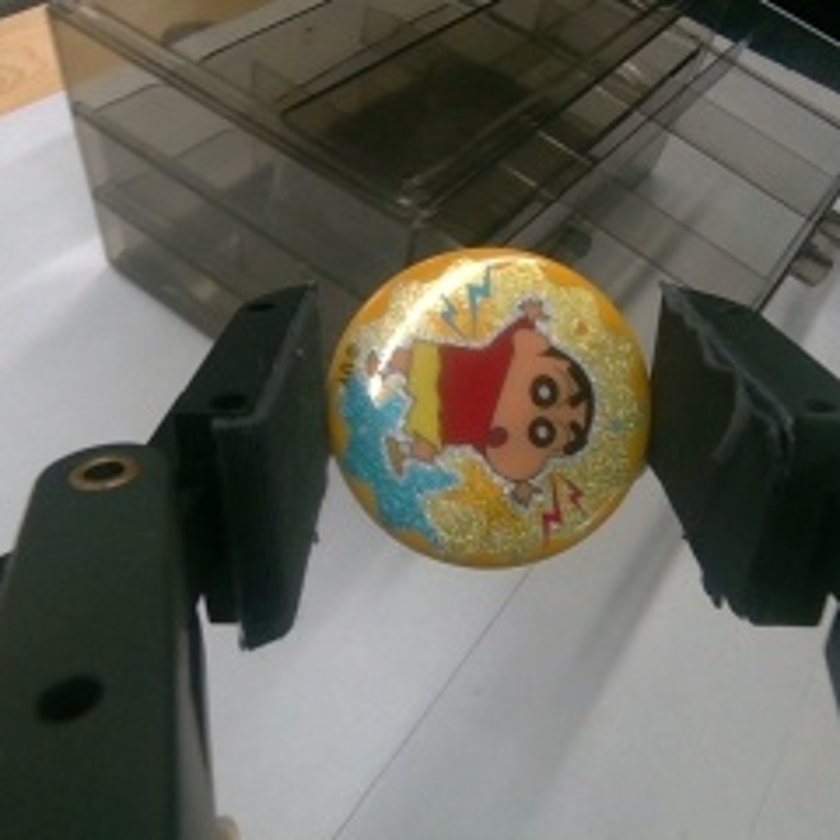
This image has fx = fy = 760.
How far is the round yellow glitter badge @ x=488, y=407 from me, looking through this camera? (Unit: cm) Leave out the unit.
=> 9
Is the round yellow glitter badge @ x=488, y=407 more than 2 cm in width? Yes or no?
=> yes
